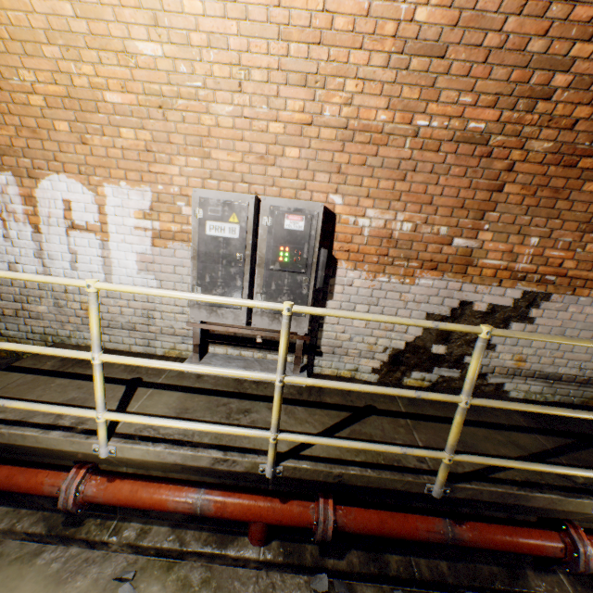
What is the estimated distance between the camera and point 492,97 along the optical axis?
2400mm

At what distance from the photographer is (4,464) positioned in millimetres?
2441

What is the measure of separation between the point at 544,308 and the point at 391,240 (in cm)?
185

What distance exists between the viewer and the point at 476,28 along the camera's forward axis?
2084 millimetres

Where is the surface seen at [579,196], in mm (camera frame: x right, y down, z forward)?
(2693, -947, 2820)

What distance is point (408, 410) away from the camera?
3.02m

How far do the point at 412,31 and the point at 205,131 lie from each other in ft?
5.98

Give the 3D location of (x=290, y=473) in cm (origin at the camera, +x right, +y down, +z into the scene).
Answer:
(-5, 133, 223)

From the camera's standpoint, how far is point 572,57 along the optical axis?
2.17 metres

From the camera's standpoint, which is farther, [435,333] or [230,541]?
[435,333]

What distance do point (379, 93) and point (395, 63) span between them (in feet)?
0.70

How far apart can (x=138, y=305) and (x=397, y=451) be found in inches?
119

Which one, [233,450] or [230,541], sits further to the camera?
[230,541]

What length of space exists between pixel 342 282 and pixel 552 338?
5.95 ft

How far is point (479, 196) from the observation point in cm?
287

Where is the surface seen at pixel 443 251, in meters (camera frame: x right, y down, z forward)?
(1.53, -0.47, 3.09)

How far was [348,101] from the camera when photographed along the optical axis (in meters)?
2.50

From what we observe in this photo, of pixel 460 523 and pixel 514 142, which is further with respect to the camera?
pixel 514 142

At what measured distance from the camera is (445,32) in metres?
2.12

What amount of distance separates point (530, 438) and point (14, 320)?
18.7ft

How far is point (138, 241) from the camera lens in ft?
10.5
